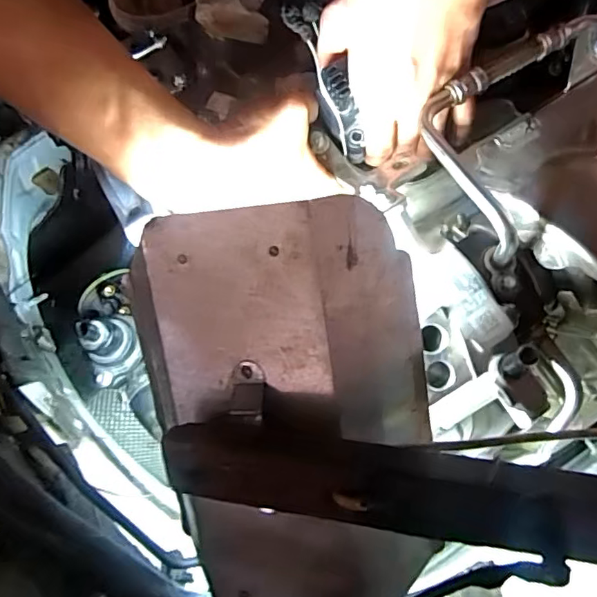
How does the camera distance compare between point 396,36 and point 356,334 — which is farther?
point 396,36

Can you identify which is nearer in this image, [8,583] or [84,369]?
[8,583]

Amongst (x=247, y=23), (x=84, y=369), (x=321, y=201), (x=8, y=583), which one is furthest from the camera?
(x=84, y=369)

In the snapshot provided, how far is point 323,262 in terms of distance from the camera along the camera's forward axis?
244 millimetres

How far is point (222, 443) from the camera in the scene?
0.254 m

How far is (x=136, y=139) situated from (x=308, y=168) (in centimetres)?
10.6

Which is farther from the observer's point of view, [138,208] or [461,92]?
[138,208]

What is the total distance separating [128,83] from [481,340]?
22.7cm

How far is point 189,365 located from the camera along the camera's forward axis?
0.280m

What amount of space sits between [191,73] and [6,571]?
35.8cm

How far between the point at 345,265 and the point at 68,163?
625 millimetres

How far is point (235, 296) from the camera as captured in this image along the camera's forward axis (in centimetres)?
26.2

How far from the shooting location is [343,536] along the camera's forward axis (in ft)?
0.917

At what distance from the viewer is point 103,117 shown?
0.273m

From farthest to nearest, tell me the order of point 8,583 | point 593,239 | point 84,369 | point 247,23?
point 84,369 → point 247,23 → point 8,583 → point 593,239

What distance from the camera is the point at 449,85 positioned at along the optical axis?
30.0cm

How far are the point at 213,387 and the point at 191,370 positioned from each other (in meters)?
0.014

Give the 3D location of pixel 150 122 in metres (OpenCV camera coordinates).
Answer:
(-0.075, -0.091, 0.275)

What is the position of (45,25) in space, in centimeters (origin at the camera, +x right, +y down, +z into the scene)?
(-11.8, -12.9, 25.1)

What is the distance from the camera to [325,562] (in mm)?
289

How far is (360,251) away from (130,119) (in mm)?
136

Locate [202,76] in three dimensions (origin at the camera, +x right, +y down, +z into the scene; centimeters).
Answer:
(-7.5, -17.6, 41.3)

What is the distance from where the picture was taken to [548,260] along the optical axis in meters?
0.285
